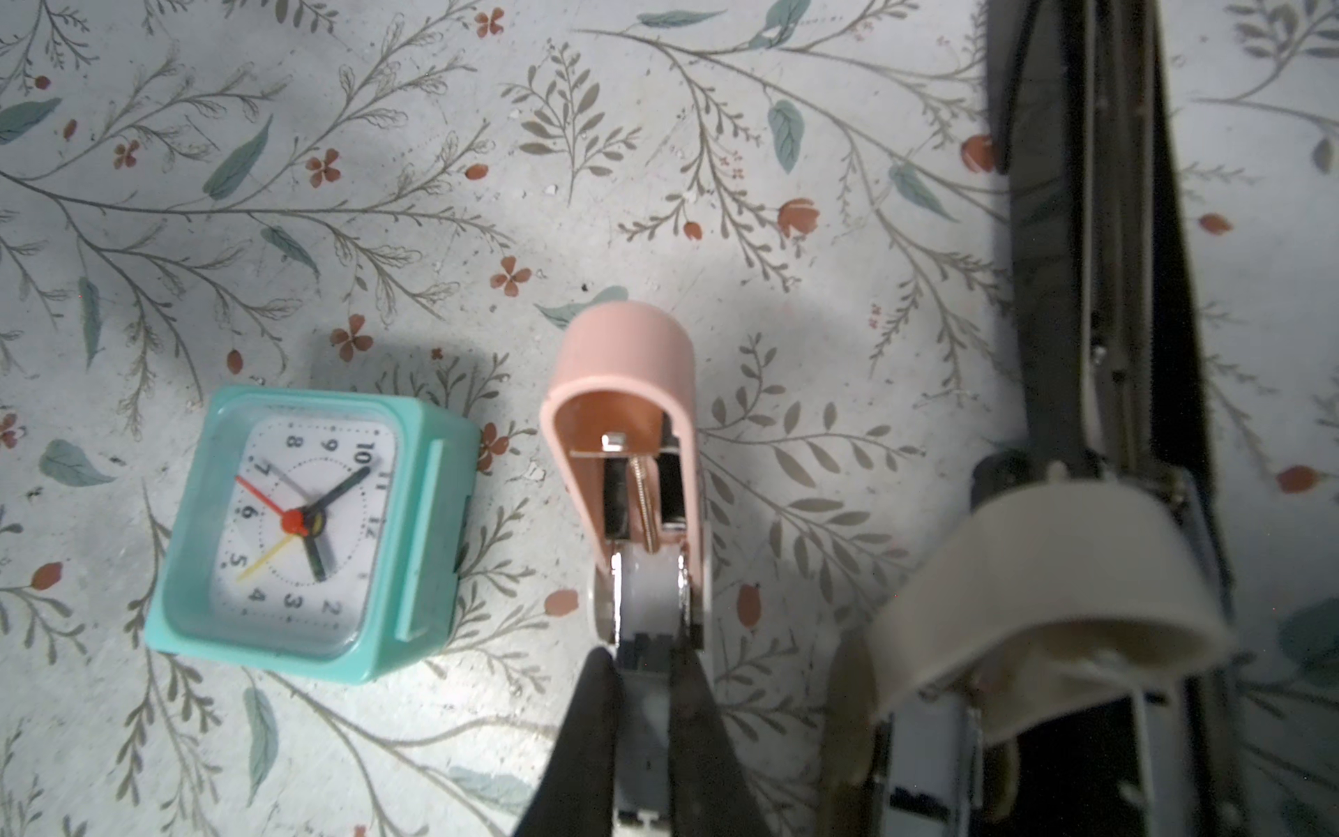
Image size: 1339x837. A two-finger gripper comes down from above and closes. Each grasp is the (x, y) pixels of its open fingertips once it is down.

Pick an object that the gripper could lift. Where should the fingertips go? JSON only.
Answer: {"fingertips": [[298, 695], [414, 358]]}

